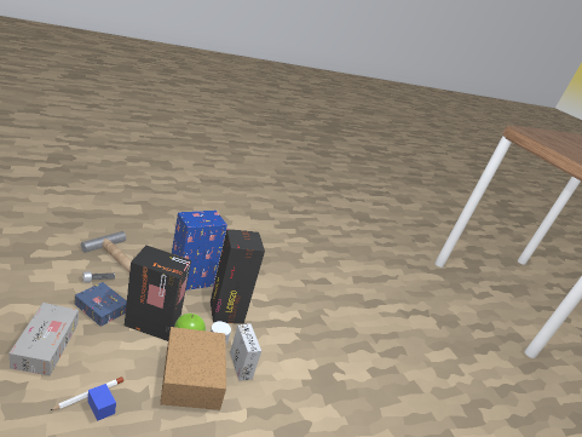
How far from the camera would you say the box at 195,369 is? 81.8 centimeters.
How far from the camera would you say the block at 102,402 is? 74.2 centimeters.
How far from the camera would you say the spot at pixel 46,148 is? 150.1 centimeters.
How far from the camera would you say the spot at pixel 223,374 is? 82.6 centimeters.
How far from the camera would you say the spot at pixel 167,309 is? 89.6 centimeters.
